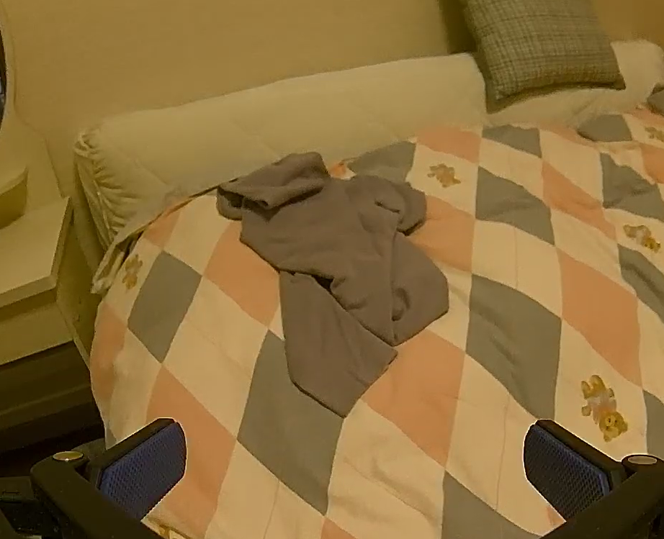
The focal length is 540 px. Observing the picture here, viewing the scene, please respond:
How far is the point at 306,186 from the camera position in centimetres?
83.4

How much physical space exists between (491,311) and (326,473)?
292 millimetres

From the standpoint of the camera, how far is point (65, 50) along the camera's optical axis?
0.959 m

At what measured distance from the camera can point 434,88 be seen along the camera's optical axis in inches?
43.28

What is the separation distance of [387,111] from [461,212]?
346 mm

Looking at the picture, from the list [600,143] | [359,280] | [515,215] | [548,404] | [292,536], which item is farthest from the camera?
[600,143]

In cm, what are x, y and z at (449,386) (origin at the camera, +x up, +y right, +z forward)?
(-13.2, 13.3, 59.5)

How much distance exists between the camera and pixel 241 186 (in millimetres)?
866

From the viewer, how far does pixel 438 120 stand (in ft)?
3.559

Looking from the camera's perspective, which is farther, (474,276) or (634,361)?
(474,276)

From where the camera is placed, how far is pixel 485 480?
518 millimetres

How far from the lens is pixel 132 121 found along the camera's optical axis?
3.262 feet

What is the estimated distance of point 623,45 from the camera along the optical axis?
126.3 cm

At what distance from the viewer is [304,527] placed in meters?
0.505

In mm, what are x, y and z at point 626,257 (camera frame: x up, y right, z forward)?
(25, 453, 746)

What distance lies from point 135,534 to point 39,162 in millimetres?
1180

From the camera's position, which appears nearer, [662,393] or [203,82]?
[662,393]

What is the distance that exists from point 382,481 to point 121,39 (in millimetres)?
977

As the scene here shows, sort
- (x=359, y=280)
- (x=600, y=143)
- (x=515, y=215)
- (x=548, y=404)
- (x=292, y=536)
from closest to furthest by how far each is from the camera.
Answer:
1. (x=292, y=536)
2. (x=548, y=404)
3. (x=359, y=280)
4. (x=515, y=215)
5. (x=600, y=143)

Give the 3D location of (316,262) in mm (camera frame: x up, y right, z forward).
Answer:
(10, -21, 731)

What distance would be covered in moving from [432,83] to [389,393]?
75.9 cm

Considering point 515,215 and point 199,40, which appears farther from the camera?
point 199,40

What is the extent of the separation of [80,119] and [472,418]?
973 mm
